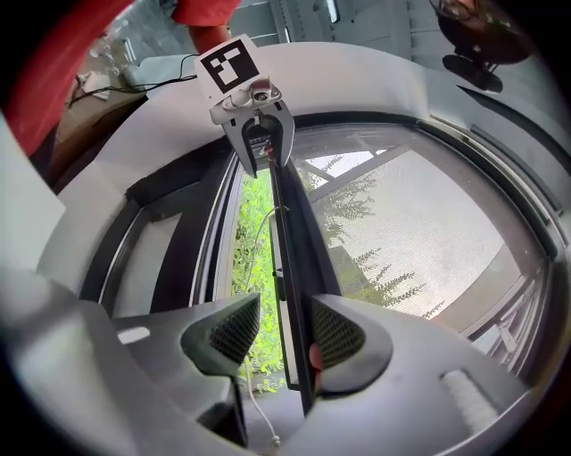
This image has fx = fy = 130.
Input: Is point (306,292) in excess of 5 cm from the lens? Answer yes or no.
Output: Yes.
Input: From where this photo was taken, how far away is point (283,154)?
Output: 20.0 cm.
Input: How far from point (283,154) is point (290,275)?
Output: 18.2 cm.
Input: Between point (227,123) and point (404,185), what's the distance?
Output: 56.9 cm.
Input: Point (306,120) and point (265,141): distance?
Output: 15.0 cm.
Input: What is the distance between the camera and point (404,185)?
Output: 38.6 cm.
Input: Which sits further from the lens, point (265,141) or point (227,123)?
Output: Point (265,141).
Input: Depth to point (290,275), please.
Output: 10.8 cm.
